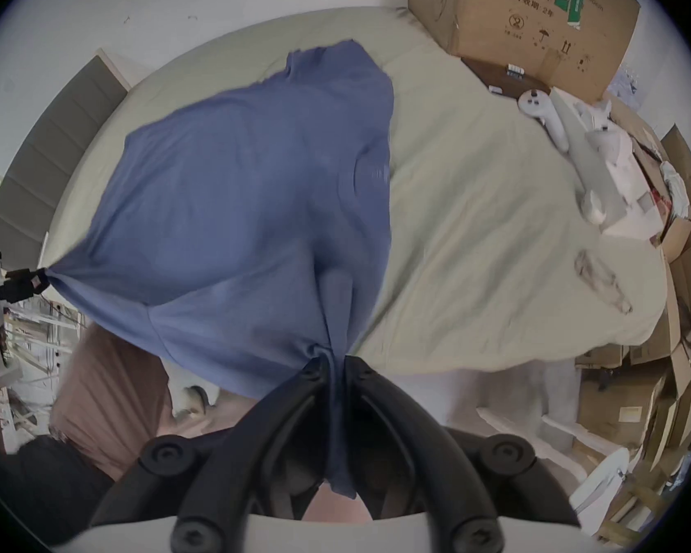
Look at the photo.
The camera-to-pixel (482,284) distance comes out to 213 millimetres.
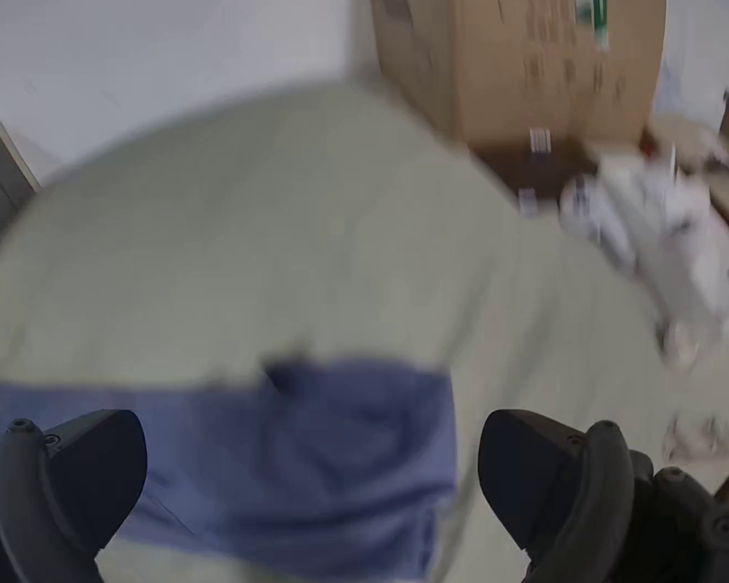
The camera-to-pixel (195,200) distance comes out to 452 millimetres.
